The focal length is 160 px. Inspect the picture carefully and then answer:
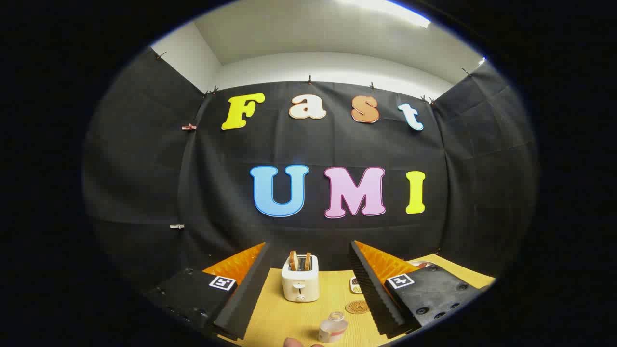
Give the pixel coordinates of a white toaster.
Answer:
(300,278)

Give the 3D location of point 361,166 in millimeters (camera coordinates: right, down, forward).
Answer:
(260, -79, 820)

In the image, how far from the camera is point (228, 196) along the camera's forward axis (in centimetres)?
74.4

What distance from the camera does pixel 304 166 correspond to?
798 mm

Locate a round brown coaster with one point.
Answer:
(357, 307)

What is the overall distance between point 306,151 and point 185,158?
76.6cm

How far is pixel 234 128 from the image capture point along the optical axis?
826mm

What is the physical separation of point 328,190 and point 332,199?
2.07 inches

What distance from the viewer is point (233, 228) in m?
0.715

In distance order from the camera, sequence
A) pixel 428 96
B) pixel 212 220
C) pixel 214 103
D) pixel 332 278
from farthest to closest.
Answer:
pixel 428 96
pixel 214 103
pixel 212 220
pixel 332 278

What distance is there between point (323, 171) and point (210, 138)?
0.732 m

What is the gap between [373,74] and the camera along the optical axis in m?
1.040

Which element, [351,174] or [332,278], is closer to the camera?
[332,278]

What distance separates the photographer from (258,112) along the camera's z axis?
0.855m

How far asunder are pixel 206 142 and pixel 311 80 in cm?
90.9

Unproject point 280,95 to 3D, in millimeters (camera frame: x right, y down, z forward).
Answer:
(-213, -639, 892)

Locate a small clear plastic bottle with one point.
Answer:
(332,328)

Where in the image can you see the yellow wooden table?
[279, 318]

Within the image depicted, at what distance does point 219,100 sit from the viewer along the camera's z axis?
863 millimetres

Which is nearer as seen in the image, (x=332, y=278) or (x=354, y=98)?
(x=332, y=278)

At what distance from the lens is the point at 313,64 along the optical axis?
101.7 cm
